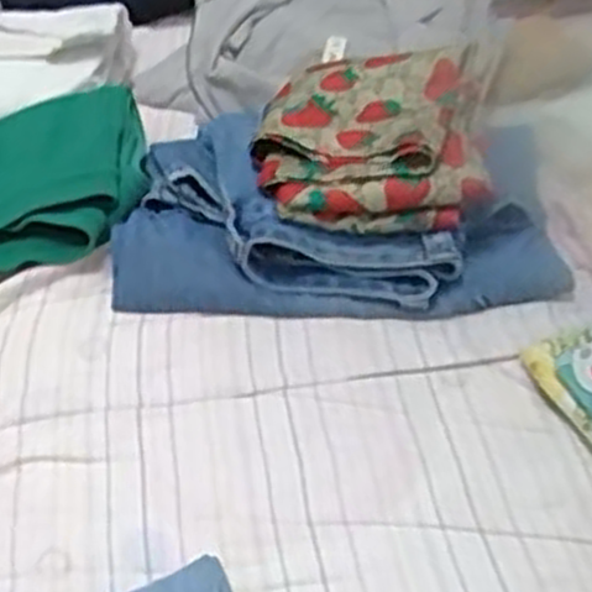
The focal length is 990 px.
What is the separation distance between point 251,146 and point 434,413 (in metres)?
0.253

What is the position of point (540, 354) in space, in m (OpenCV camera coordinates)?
(0.163, 0.039, 0.691)

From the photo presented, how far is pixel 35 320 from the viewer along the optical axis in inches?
28.47

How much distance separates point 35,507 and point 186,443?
10.6cm

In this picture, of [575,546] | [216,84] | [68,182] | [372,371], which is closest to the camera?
[575,546]

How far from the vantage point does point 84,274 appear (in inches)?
29.29

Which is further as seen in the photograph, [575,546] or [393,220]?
[393,220]

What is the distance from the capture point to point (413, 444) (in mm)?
652

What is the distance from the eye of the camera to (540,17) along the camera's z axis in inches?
40.01

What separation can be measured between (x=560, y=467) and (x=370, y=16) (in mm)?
468

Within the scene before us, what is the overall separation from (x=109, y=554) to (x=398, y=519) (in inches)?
6.93

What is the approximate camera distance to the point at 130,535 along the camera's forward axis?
58.5 cm

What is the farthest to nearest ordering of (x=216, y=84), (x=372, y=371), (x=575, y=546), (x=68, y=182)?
1. (x=216, y=84)
2. (x=68, y=182)
3. (x=372, y=371)
4. (x=575, y=546)

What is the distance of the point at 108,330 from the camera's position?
71.4 centimetres

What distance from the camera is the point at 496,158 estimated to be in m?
0.762

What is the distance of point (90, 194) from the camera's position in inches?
29.76

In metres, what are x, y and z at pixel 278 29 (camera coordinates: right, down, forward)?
(-0.017, -0.240, 0.893)

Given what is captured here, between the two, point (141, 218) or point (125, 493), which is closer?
point (125, 493)

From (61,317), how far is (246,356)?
0.471 feet

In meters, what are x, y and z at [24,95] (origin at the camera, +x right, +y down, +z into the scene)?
(-0.242, -0.178, 0.857)

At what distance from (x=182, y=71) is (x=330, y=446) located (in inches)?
17.18

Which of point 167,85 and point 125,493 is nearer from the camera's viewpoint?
point 125,493

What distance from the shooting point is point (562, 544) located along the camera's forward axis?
600 millimetres
